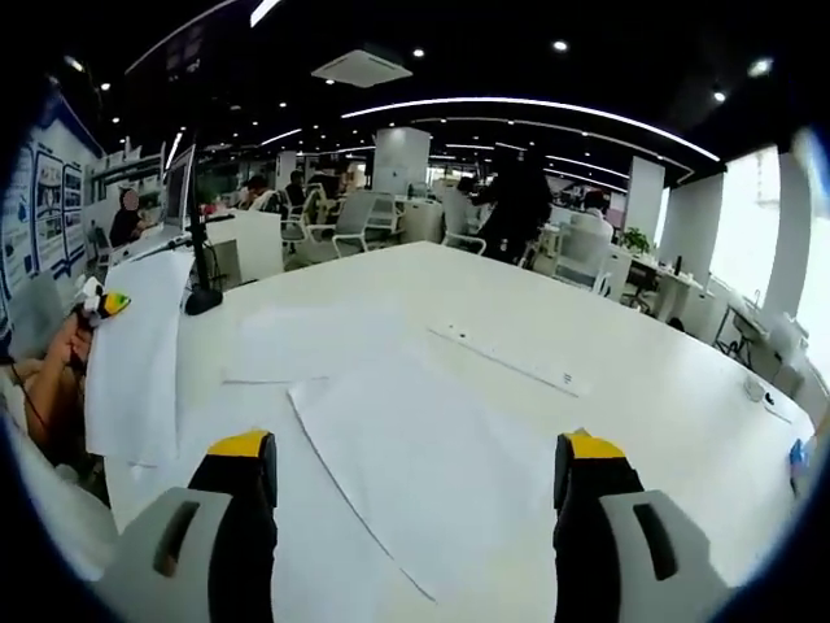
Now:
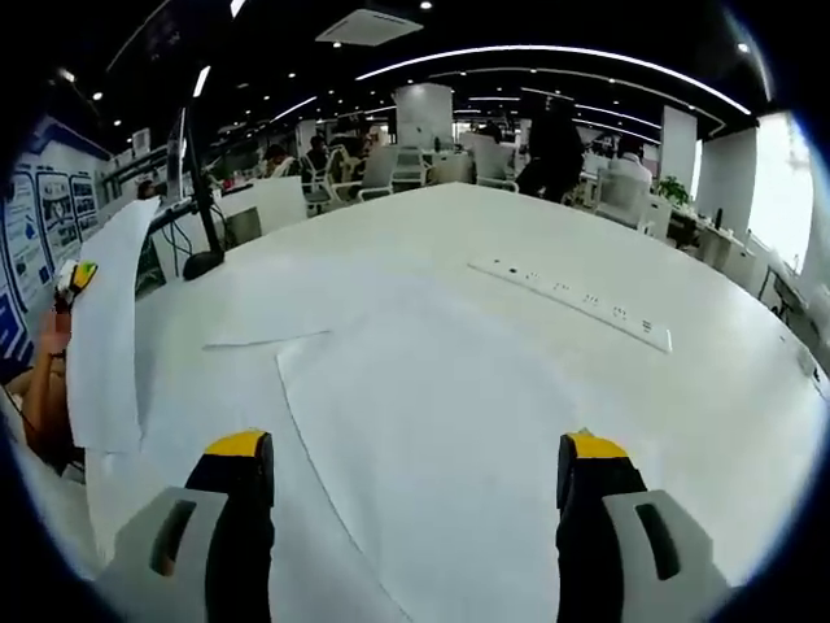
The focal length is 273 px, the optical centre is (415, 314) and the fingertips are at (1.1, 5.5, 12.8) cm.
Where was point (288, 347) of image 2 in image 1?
[295, 387]
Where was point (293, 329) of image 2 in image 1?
[294, 373]
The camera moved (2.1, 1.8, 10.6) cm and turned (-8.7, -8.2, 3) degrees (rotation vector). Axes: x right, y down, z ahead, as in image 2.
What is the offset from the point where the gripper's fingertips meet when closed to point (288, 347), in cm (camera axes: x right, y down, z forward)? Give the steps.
Match in image 1: (295, 387)
Lens distortion: small
With the camera's turn undone = (295, 387) rotated by (8.7, 8.2, -3) degrees = (344, 346)
Disparity in x = 344 - 288 = 56 px
Pixels from centre = 344 - 415 = -71 px
Depth = (focal length × move right - pixels from centre × move ahead) / disparity = (273 × 2.1 - (-71) × 10.6) / 56 = (573.3 - (-752.6)) / 56 = 1325.9 / 56 = 23.7 cm
Right of the camera ≈ -11.9 cm
Down from the camera ≈ 3.1 cm
From the fingertips = (right, down, depth) - fingertips = (-11.9, 3.1, 23.7) - (1.1, 5.5, 12.8) = (-13.0, -2.4, 10.9) cm
Between the fingers? no
